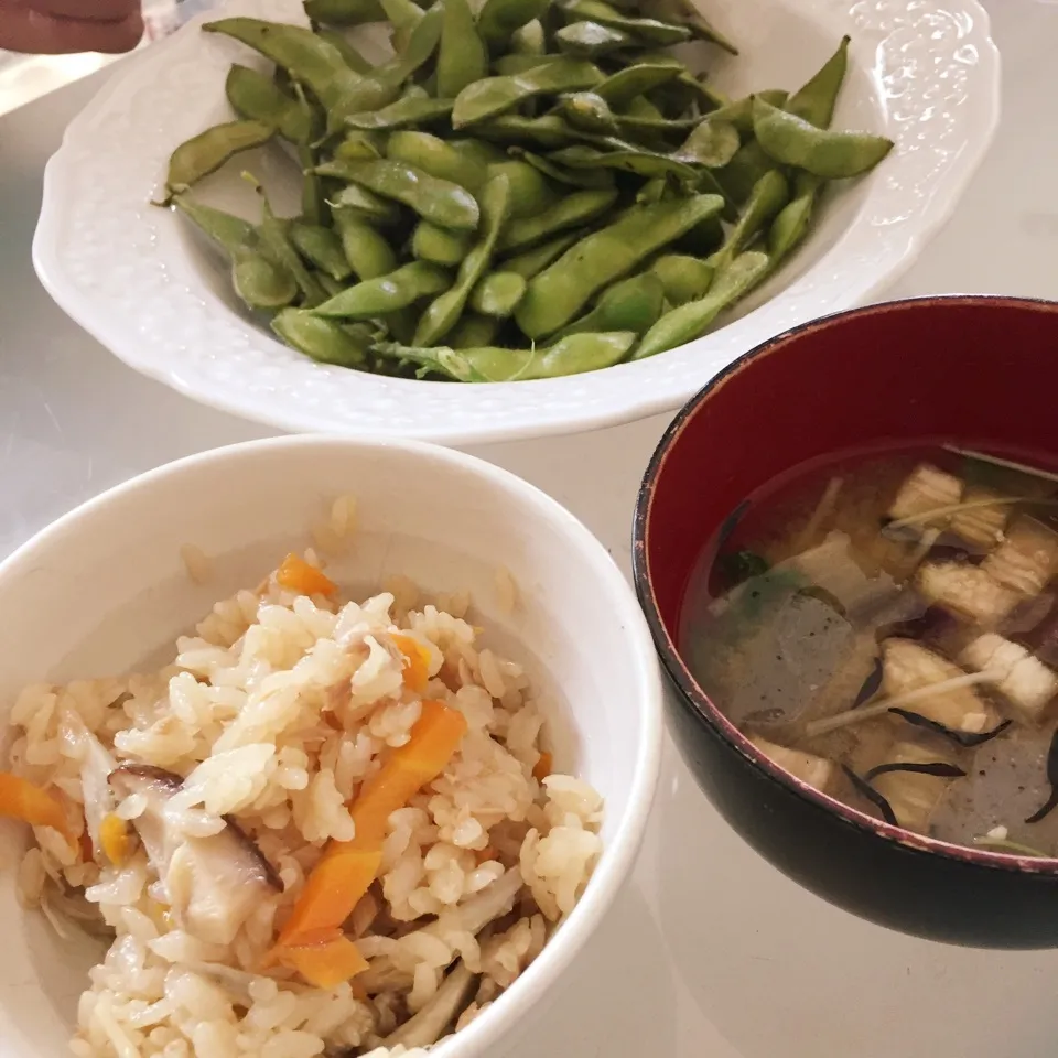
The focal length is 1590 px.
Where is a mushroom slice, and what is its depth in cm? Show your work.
Location: (198, 862)
Endpoints: (123, 765), (245, 919)
Size in the image = sqrt((245 - 123)^2 + (919 - 765)^2) = 196 px
True size: about 3.3 cm
Depth = focal length * true size / size in the image = 1590 * 3.3 / 196 = 26.8 cm
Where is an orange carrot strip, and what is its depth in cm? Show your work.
Location: (371, 822)
Endpoints: (288, 946), (449, 708)
Size in the image = sqrt((449 - 288)^2 + (946 - 708)^2) = 287 px
True size: about 5.1 cm
Depth = focal length * true size / size in the image = 1590 * 5.1 / 287 = 28.3 cm
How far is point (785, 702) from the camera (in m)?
0.314
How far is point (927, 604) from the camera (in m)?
0.330
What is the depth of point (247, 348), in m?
0.416
